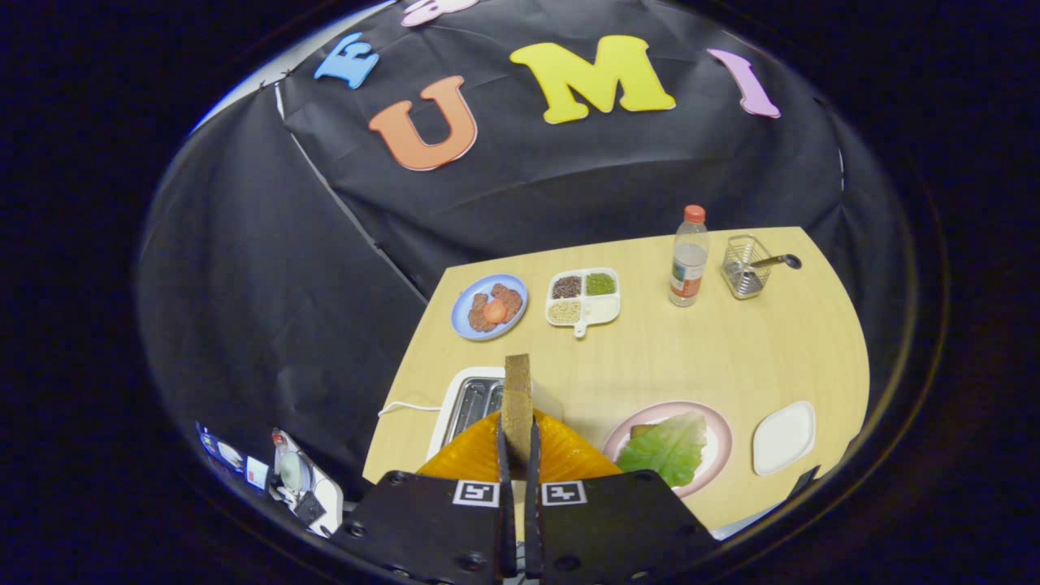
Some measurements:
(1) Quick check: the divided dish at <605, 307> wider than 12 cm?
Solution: Yes.
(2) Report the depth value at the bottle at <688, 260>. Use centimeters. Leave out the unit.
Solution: 37.9
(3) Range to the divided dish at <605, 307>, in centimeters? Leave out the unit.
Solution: 52.1
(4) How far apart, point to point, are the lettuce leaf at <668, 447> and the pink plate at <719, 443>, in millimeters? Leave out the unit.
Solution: 96
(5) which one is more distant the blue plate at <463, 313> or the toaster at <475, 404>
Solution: blue plate
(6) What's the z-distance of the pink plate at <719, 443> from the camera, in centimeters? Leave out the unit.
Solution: 25.2
